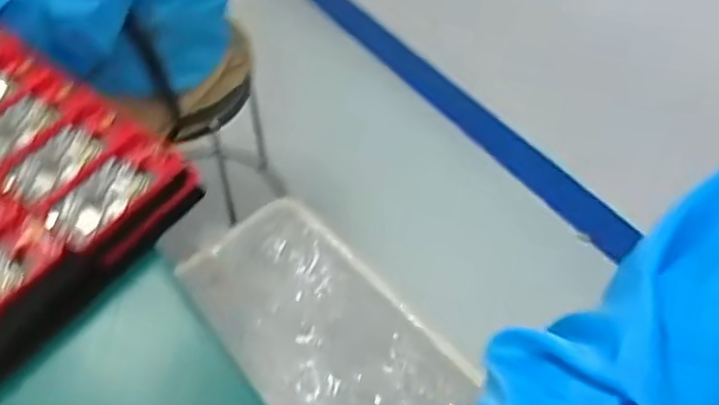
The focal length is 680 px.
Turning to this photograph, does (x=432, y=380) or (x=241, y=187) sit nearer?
(x=432, y=380)

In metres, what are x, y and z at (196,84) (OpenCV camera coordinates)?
(-0.257, -0.186, 1.046)

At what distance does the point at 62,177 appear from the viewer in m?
0.581

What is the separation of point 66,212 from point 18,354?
122 mm

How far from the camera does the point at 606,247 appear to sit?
153.3 centimetres

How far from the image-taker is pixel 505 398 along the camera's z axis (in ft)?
1.074

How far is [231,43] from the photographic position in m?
1.113

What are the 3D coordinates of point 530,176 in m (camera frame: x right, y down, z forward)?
(0.383, -0.062, 1.612)

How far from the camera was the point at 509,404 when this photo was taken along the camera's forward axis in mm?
323

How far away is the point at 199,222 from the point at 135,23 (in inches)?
11.91

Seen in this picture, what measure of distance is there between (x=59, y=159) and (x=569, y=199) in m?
1.209

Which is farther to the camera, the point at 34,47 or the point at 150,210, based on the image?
the point at 34,47

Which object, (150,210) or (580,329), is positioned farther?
(150,210)

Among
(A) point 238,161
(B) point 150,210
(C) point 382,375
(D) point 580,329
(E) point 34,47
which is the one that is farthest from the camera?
(A) point 238,161

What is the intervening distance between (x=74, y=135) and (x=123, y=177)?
69mm

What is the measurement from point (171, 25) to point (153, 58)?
0.057 m

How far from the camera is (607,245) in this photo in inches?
60.32

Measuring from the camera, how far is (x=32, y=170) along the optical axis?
0.576 m

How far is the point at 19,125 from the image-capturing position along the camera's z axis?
61.5 cm

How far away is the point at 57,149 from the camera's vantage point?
1.950 ft

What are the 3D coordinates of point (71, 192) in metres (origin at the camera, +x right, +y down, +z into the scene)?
(-0.251, -0.008, 0.570)

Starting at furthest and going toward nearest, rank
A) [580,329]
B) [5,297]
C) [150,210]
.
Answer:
[150,210] > [5,297] > [580,329]

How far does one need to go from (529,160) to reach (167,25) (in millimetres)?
923
